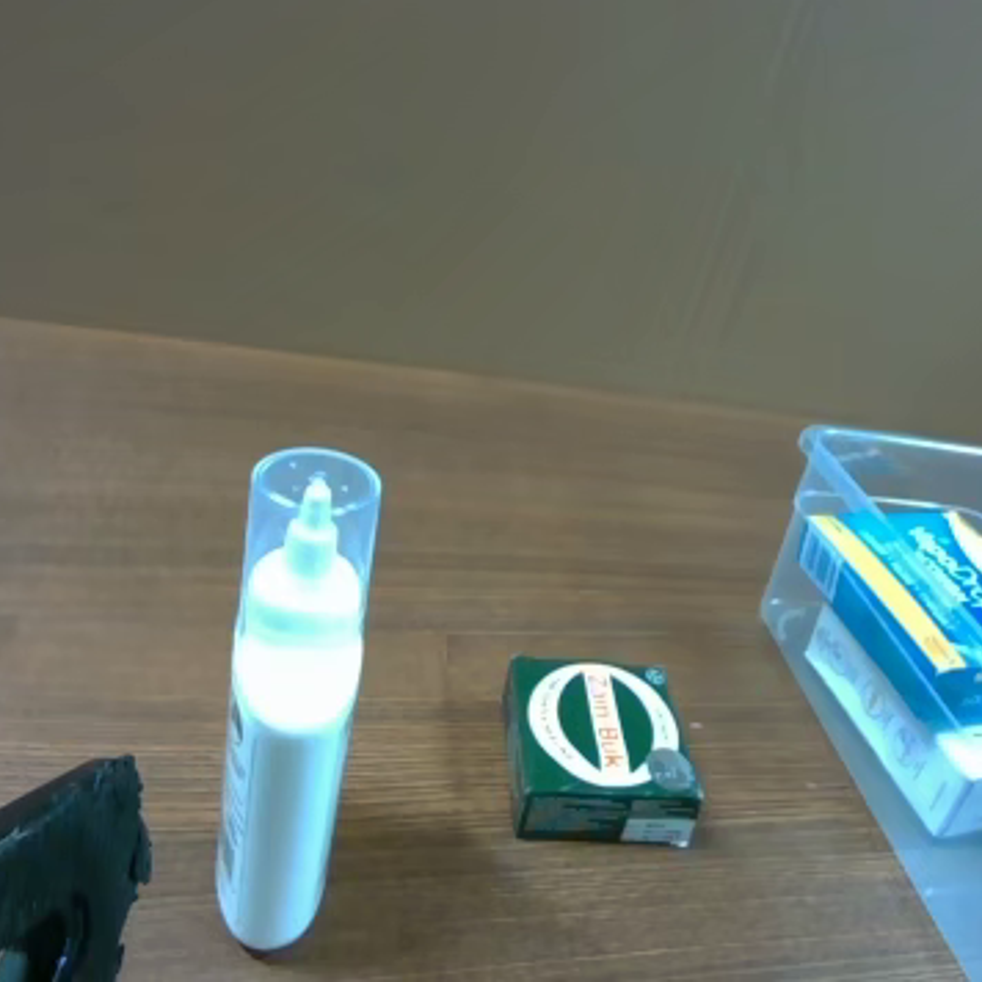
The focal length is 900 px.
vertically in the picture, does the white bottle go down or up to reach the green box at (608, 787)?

down

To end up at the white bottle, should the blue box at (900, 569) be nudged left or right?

left

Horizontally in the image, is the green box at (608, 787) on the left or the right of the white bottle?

right

